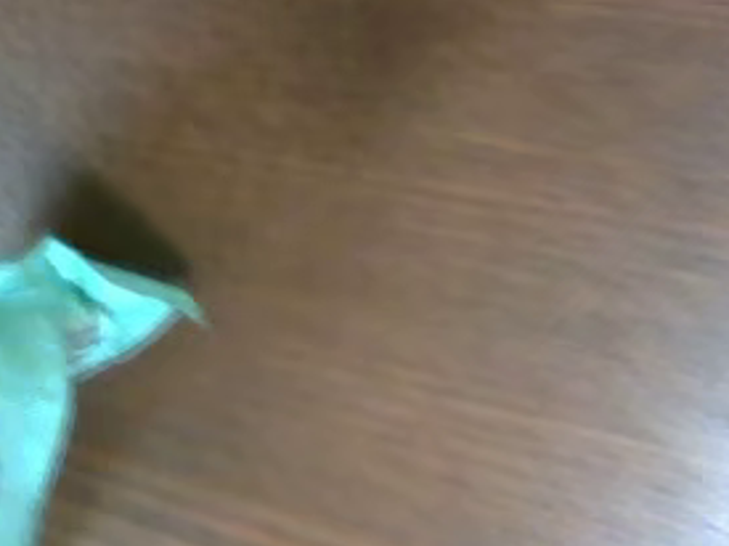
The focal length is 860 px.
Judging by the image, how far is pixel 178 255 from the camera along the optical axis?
0.15m

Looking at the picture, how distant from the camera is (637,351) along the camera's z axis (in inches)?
5.55

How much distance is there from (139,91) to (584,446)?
9.4cm

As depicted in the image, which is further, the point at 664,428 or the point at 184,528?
the point at 184,528

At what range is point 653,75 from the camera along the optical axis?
12.4 centimetres

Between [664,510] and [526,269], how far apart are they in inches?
1.89

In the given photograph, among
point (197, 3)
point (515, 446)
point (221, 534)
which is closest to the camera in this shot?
point (197, 3)

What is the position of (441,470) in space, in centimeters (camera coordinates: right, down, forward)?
(1.3, 3.6, 15.9)

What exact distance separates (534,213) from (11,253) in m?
0.10

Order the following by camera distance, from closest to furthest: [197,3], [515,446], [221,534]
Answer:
[197,3], [515,446], [221,534]

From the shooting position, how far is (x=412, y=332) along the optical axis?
0.15 meters

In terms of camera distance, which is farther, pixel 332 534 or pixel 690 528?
pixel 332 534

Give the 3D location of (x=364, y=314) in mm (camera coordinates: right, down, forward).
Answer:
(-1, 7, 149)

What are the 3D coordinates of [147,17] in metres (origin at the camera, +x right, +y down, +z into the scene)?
(-0.035, -0.041, 0.135)

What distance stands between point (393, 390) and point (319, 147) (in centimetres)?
4.5

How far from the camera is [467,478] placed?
0.16 meters

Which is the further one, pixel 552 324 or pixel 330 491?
pixel 330 491

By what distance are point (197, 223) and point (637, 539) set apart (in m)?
0.09

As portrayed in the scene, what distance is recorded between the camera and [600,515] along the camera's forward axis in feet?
0.51

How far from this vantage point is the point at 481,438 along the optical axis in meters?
0.15

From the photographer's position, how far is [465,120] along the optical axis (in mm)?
132

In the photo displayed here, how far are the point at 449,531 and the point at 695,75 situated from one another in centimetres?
8.9

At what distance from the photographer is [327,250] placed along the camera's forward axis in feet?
0.48
